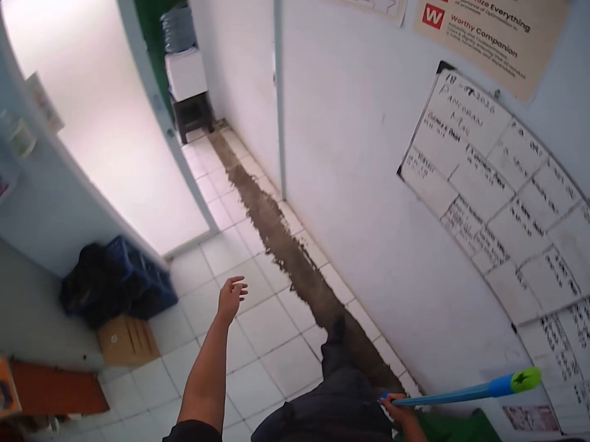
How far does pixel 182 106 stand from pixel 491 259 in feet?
8.368

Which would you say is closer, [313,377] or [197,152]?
[313,377]

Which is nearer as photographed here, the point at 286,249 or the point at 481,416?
the point at 481,416

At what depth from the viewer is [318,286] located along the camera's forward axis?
5.319 ft

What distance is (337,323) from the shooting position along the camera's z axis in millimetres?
1451

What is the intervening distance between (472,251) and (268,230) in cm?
143.2

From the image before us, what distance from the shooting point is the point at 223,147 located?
229.6cm

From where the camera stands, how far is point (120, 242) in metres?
1.069

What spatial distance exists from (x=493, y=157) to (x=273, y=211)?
5.254 ft

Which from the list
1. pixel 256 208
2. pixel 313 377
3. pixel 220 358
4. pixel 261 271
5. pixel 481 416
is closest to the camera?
pixel 220 358

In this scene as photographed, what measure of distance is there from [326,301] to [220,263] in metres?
0.767

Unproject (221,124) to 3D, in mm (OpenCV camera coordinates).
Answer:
(-775, -1015, 2465)

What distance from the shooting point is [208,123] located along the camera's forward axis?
7.688 ft

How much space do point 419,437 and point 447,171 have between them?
2.273 ft

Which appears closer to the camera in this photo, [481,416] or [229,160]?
[481,416]

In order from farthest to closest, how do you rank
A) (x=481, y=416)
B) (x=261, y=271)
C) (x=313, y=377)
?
1. (x=261, y=271)
2. (x=313, y=377)
3. (x=481, y=416)

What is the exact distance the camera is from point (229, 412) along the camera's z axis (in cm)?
114.8

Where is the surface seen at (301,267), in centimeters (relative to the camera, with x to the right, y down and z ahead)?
(4.3, 31.2, 170.8)

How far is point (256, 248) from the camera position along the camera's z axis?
176.1 cm

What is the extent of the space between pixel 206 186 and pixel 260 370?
147.5 cm

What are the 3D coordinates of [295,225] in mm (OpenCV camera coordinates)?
(1, 32, 1866)

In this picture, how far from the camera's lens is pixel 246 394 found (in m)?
1.232

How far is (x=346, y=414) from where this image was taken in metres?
0.454
